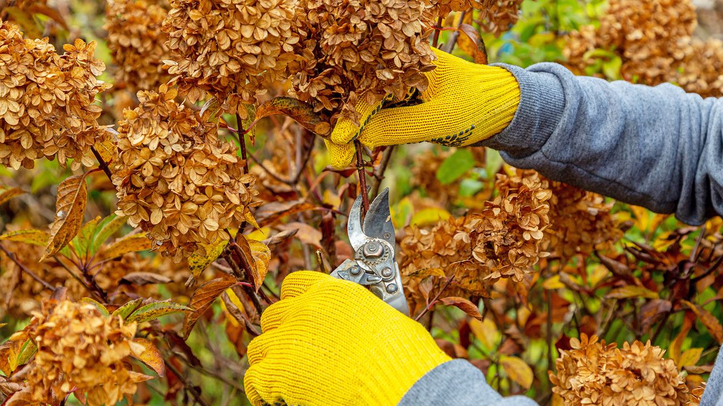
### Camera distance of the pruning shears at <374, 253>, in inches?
roughly 26.3 in

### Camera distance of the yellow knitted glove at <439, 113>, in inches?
roughly 28.8 in

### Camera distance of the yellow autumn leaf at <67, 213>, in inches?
roughly 26.5 in

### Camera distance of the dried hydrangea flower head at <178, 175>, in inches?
roughly 24.0 in

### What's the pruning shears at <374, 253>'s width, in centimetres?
roughly 4.7 cm

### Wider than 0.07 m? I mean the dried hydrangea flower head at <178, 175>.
yes

